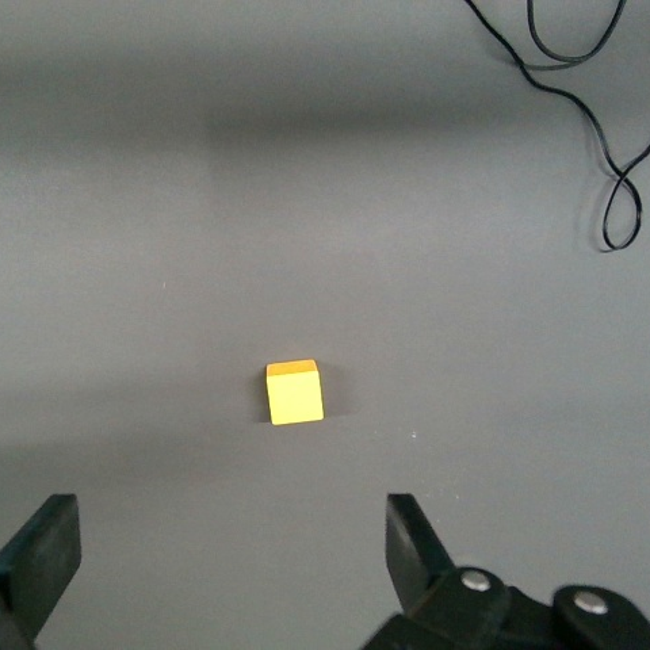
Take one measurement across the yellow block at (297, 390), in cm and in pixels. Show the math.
True size ~ 5.1 cm
Edge pixels: (268, 395), (320, 388)
Apparent size = sqrt((320 - 268)**2 + (395 - 388)**2) = 52 px
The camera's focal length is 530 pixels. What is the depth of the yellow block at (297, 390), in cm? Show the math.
Distance from the camera = focal length * true size / apparent size = 530 * 5.1 / 52 = 52.0 cm
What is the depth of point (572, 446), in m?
0.563
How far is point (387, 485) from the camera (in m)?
0.573
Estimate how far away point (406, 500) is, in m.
0.141
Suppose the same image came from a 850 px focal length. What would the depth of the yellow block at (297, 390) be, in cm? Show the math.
Distance from the camera = focal length * true size / apparent size = 850 * 5.1 / 52 = 83.4 cm
